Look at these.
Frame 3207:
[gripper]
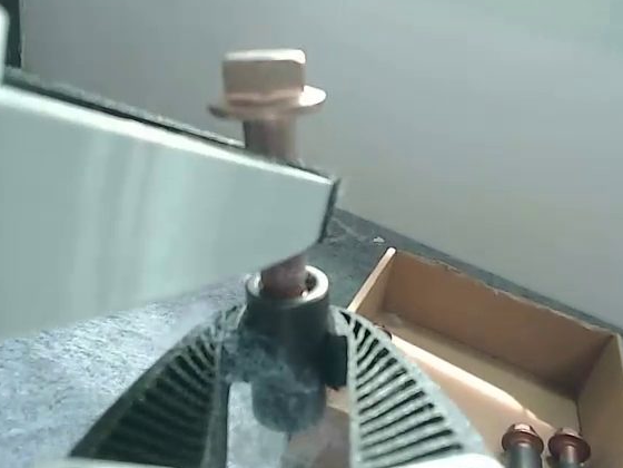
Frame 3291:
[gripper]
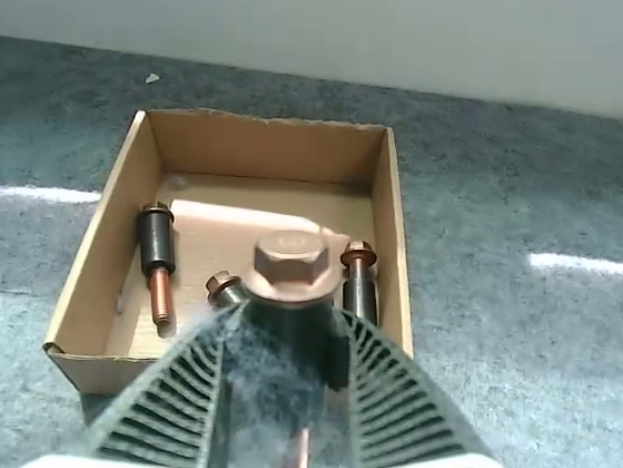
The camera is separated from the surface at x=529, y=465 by 0.234 metres.
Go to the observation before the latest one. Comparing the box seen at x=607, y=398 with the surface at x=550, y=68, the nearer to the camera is the box seen at x=607, y=398.
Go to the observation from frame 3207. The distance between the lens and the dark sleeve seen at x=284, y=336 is 0.105 metres.
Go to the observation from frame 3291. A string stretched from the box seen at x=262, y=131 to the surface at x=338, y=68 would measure 0.139 metres.
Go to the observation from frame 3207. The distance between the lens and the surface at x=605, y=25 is 0.358 metres.
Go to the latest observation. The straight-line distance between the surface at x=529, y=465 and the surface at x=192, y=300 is 0.185 metres.
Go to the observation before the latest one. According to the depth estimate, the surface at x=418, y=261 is 0.340 metres from the camera.
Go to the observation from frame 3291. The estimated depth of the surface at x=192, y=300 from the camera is 0.275 metres.
